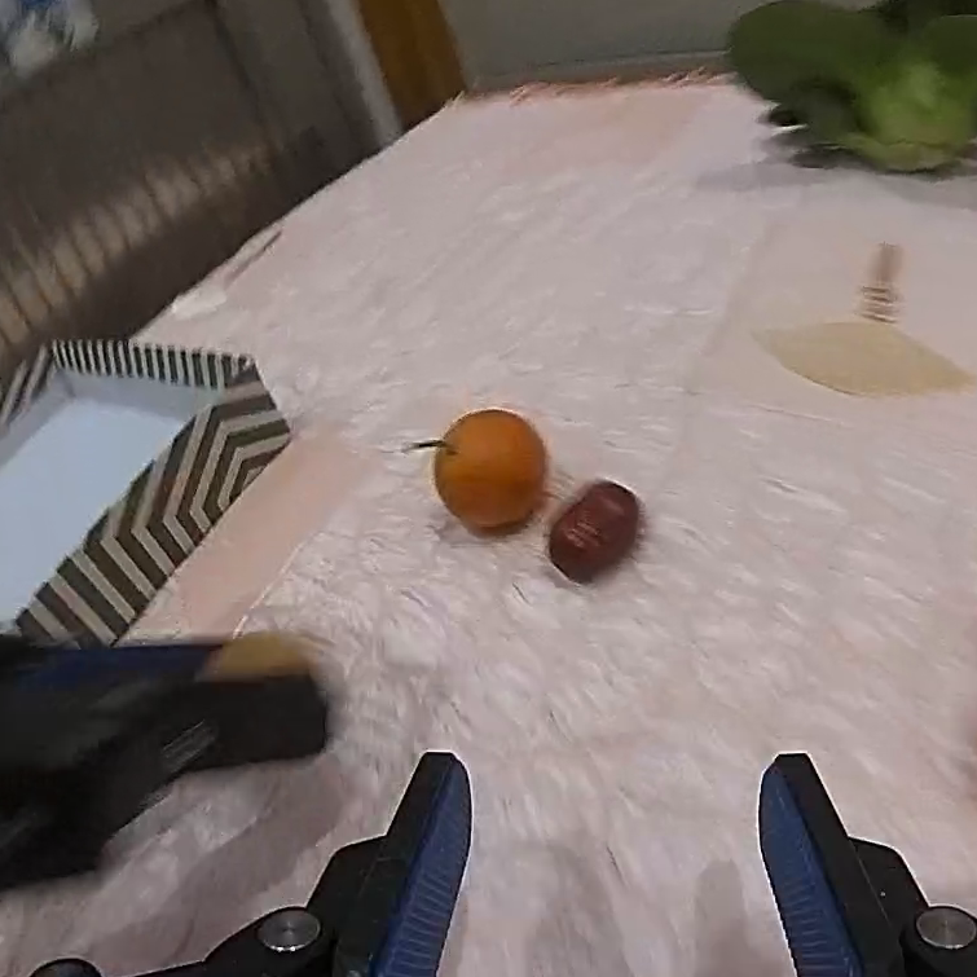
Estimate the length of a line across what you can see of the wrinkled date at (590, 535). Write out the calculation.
Real size ≈ 2.8 cm
Edges: (557, 569), (632, 494)
Size in the image = √((632 - 557)² + (569 - 494)²) = 106 px
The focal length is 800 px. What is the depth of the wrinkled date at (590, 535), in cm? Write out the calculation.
Depth = focal length · real size / size in the image = 800 · 2.8 / 106 = 21.1 cm
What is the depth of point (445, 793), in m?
0.109
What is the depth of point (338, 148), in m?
0.683
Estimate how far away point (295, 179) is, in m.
0.652
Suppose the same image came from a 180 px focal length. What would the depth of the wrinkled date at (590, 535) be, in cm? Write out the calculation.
Depth = focal length · real size / size in the image = 180 · 2.8 / 106 = 4.8 cm
